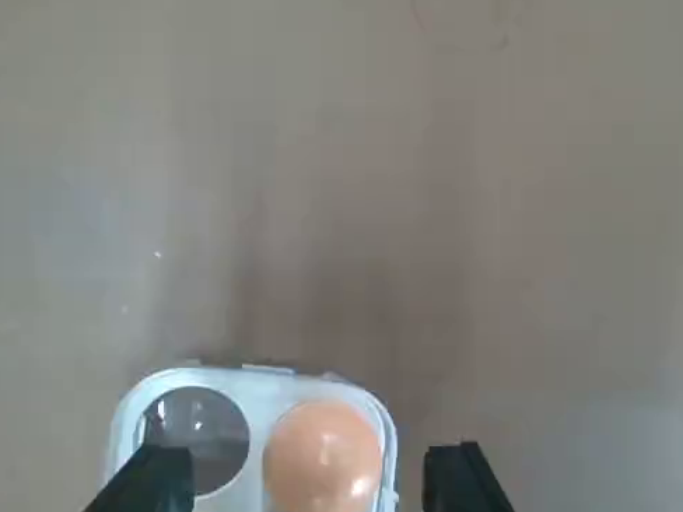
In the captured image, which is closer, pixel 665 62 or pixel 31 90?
pixel 31 90

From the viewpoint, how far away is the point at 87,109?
21.8 cm

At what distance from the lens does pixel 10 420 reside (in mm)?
206

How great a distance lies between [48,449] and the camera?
20.7 centimetres

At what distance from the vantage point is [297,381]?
0.20m

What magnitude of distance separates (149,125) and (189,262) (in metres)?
0.06

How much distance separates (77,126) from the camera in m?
0.22

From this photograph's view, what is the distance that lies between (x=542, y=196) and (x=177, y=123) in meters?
0.17

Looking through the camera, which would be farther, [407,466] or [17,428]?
[407,466]

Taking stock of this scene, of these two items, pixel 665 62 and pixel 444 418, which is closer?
pixel 444 418

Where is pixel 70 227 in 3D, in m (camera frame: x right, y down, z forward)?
(-0.107, -0.011, 0.214)

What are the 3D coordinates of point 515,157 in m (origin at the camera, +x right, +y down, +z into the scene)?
(0.080, -0.045, 0.251)

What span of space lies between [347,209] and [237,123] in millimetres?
58

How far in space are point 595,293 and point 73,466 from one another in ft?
0.79

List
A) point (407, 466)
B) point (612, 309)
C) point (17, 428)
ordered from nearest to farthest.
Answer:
point (17, 428) < point (407, 466) < point (612, 309)

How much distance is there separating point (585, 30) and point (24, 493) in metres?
0.32

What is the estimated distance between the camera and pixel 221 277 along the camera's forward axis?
0.22 metres

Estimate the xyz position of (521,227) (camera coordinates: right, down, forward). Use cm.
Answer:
(8.3, -1.3, 25.0)

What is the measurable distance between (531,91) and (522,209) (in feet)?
0.18

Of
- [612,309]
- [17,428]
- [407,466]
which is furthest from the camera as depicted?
[612,309]

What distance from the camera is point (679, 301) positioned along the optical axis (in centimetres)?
26.4

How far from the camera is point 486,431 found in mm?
241

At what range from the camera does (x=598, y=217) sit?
257 millimetres
